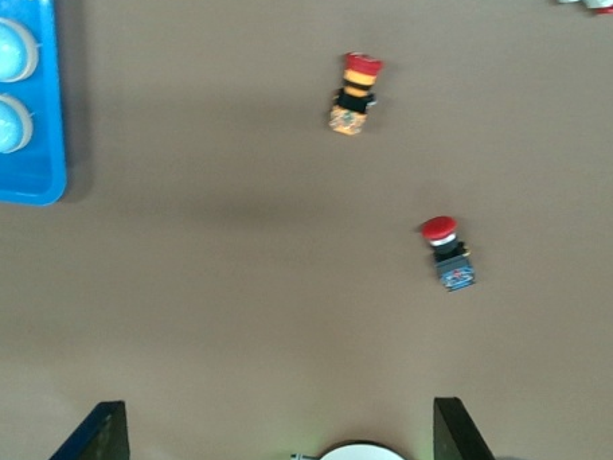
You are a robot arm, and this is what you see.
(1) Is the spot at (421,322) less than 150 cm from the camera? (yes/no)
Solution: yes
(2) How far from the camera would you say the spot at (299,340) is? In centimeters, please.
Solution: 65.3 cm
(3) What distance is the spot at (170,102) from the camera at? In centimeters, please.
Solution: 56.2 cm
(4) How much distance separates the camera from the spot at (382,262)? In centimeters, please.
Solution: 60.1 cm
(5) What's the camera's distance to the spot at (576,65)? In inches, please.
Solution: 19.7 in
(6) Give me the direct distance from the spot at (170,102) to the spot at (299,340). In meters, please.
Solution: 0.322 m
